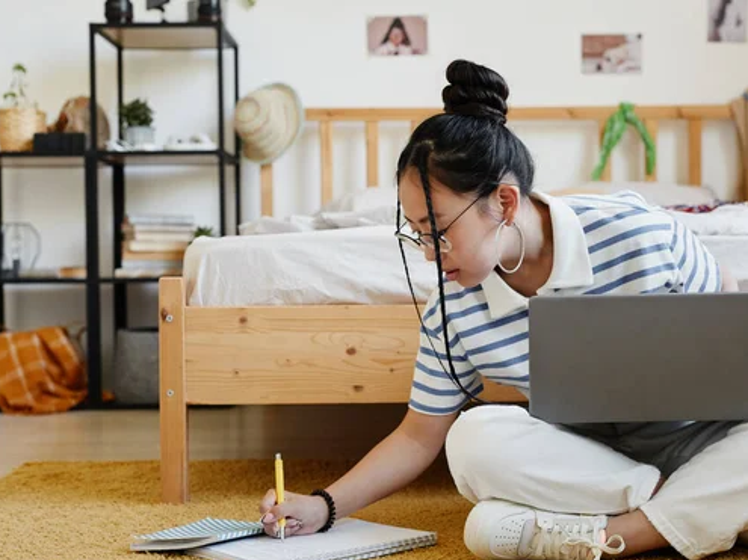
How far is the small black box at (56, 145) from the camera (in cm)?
318.6
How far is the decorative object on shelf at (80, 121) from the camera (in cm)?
326.6
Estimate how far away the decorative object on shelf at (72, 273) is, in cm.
327.5
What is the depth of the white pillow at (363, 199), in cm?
294.7
